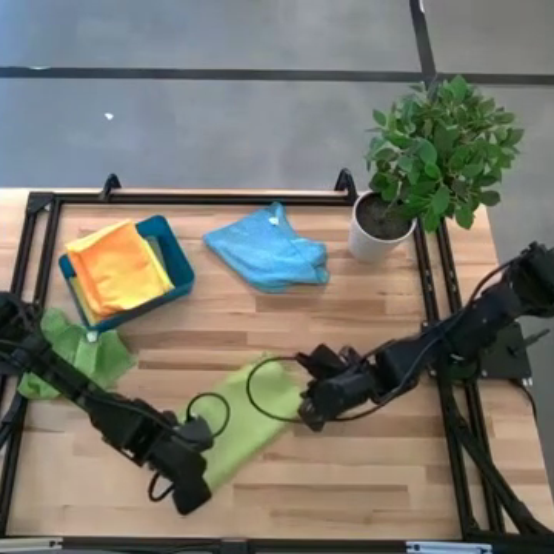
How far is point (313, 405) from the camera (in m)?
0.86
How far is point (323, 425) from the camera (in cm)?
86.4
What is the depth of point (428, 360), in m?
0.74
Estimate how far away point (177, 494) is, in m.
0.81
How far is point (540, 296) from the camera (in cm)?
69.1
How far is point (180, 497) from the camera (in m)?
0.81
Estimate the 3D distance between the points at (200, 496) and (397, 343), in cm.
40.1
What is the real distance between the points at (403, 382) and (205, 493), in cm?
36.6
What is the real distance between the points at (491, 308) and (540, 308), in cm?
6.1
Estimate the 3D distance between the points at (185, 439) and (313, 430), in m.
0.23
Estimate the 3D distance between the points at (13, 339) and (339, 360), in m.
0.60
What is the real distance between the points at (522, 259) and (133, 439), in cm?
61.7
